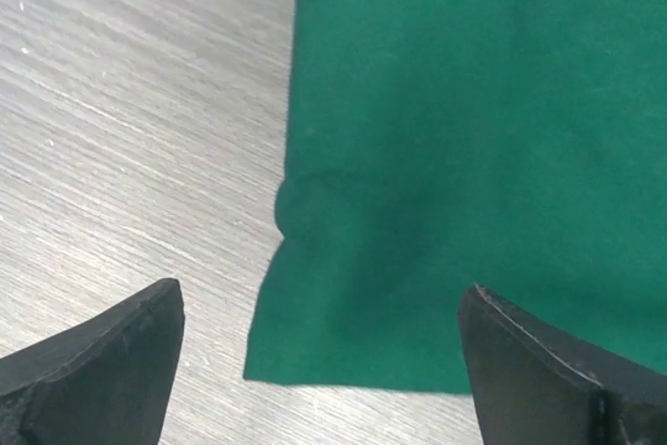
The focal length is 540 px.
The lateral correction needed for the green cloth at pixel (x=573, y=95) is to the right.
